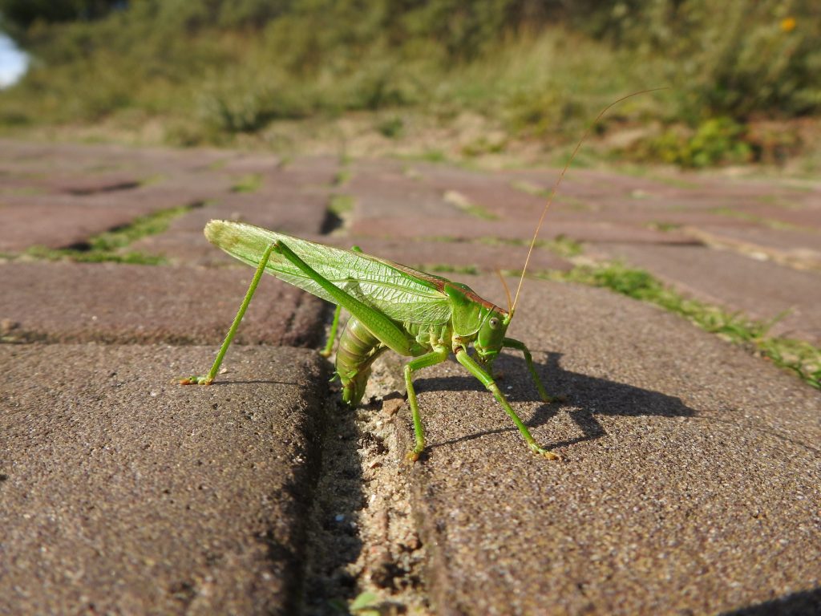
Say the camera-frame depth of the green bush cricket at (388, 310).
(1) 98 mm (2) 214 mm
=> (1)
